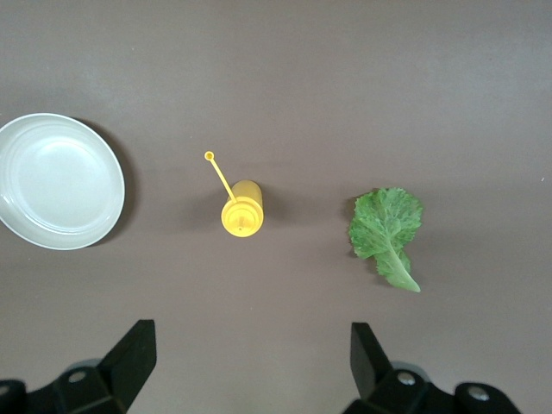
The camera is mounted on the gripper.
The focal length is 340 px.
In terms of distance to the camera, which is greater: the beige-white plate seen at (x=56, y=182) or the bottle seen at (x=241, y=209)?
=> Between the beige-white plate seen at (x=56, y=182) and the bottle seen at (x=241, y=209), the one lying at greater depth is the beige-white plate.
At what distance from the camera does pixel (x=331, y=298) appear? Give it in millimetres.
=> In this image, the depth of pixel (x=331, y=298) is roughly 560mm.
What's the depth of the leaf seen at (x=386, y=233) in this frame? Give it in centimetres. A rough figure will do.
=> The camera is separated from the leaf seen at (x=386, y=233) by 51cm.
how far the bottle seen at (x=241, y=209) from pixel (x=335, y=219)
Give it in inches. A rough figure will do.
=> The real-world distance between the bottle seen at (x=241, y=209) and pixel (x=335, y=219) is approximately 8in.
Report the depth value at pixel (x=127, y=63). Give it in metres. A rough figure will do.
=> The range from the camera to pixel (x=127, y=63) is 0.47m.
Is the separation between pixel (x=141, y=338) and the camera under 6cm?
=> no
